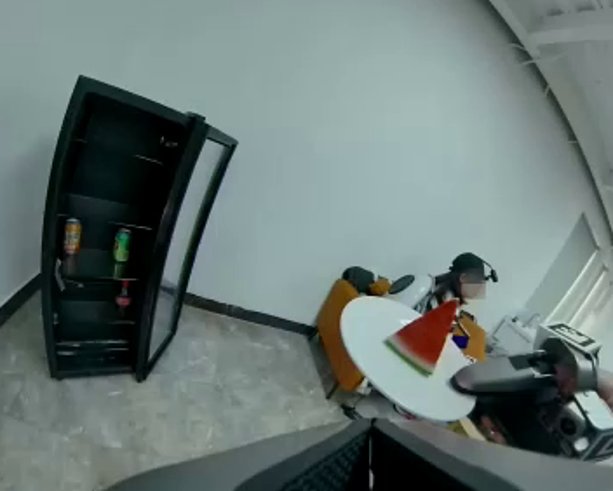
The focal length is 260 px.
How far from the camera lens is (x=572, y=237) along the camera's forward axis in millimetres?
2185

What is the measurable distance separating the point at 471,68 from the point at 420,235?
47.72 inches

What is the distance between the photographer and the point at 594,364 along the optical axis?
13.7 cm

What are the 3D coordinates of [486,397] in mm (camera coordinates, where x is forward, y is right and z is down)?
(180, 165, 142)

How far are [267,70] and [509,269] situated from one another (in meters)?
2.590

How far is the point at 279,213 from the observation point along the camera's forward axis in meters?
1.554

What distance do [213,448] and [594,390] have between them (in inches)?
46.91

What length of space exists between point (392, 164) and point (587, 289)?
4.446 metres

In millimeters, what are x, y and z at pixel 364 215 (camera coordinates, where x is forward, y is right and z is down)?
(1649, 361, -199)

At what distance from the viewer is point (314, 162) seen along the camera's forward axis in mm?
1484

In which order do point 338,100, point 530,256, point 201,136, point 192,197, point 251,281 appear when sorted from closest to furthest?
point 201,136, point 192,197, point 338,100, point 251,281, point 530,256

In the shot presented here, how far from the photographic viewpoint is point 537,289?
2383 millimetres

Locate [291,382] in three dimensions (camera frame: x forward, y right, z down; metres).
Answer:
(1.411, -0.113, 0.782)

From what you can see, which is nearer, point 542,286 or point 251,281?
point 251,281

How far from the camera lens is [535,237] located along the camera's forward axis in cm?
203.9

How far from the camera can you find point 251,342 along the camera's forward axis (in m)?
1.596

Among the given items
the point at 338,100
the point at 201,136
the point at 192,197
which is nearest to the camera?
the point at 201,136

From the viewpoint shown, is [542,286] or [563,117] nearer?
[563,117]

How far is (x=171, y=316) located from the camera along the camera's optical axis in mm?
1280

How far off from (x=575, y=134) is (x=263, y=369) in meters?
3.231

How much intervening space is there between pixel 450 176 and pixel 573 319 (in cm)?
426.4

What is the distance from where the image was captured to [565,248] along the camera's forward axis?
222.7 cm

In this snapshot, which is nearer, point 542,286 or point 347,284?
point 347,284
